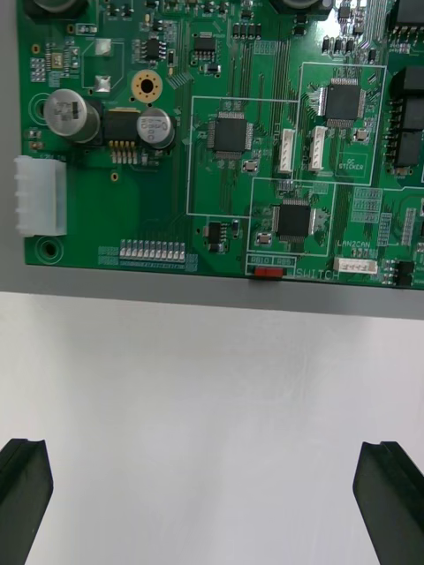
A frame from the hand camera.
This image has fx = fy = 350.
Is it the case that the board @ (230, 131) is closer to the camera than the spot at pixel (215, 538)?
yes
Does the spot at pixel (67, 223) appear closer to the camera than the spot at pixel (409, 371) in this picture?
yes
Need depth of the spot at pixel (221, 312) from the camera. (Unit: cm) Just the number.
26.3
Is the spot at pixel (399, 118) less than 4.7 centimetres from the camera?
no
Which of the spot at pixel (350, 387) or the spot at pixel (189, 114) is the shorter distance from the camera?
spot at pixel (189, 114)
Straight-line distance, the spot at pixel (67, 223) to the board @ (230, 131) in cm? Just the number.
6.1
